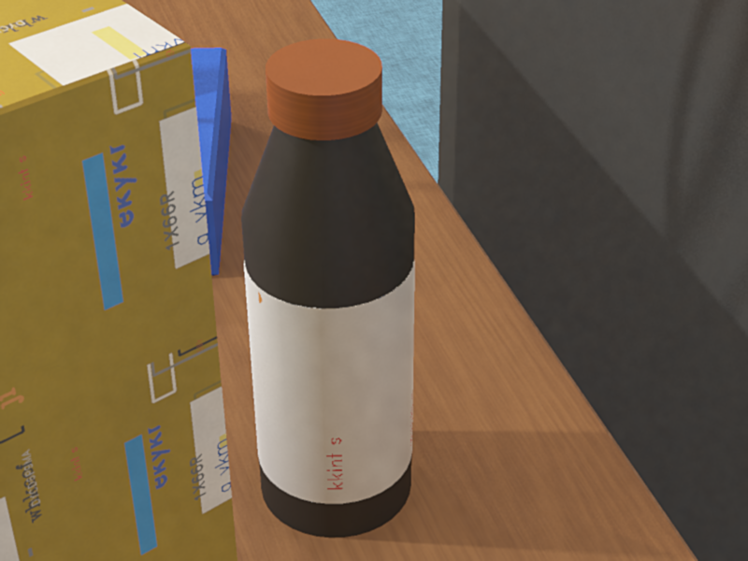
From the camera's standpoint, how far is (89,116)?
253 mm

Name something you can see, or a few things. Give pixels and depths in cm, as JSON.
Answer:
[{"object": "bottle", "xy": [330, 296], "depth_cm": 38.9}]

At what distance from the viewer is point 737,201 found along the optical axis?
0.642m

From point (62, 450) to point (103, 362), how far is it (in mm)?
20

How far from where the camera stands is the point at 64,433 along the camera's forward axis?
286 millimetres

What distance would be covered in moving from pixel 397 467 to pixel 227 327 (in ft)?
0.368

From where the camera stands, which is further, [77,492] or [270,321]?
[270,321]

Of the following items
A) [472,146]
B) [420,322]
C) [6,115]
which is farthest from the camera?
[472,146]

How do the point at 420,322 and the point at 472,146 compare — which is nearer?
the point at 420,322

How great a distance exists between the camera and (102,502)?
30.2cm

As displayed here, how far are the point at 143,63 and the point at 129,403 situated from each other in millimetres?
74

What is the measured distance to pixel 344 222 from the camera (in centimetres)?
37.9

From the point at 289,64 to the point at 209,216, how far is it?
0.166 m

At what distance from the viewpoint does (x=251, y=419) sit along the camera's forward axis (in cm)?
48.8

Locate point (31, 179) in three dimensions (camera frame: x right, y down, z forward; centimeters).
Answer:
(-5.9, -1.7, 25.2)

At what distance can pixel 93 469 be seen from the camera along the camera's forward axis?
29.6cm

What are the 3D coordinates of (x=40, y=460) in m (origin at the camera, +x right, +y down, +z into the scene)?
(-0.065, 0.035, 0.285)

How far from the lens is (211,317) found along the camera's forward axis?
297 mm
